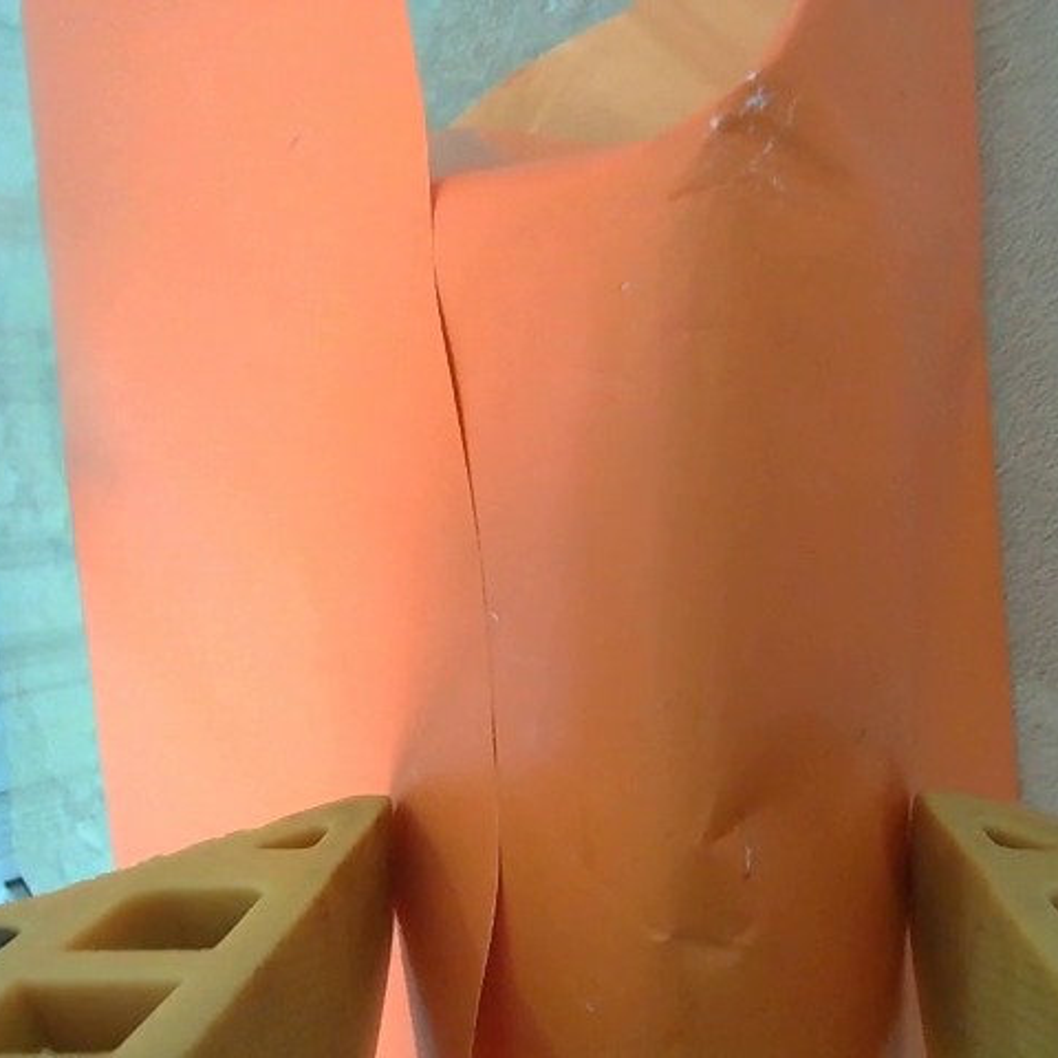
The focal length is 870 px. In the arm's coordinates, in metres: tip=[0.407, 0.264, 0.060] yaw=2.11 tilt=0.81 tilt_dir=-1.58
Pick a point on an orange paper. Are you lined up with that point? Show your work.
Orange paper: at (616, 563)
Spot straight below the gripper: (658, 836)
Gap right in the picture ≈ 0.014 m, after correcting for the viewing angle (in raw pixels, the point is left of the landing spot)
Gap up in the picture ≈ 0.033 m
Picture right, in the arm's axes = (cos(yaw), sin(yaw)) = (cos(2.11), sin(2.11)) = (-0.513, 0.858)
Picture up, in the arm's axes = (-sin(yaw), cos(yaw)) = (-0.858, -0.513)
Move = gap right × picture right + gap up × picture up = 0.014 × (-0.513, 0.858) + 0.033 × (-0.858, -0.513) = (-0.035, -0.005) m
New position = tip + move = (0.407, 0.264) + (-0.035, -0.005) = (0.372, 0.259) m
Length of the move = √((-0.035)² + (-0.005)²) = 0.035 m
Lined up (within 0.02 m)? 0.035 ≥ 0.02, so no
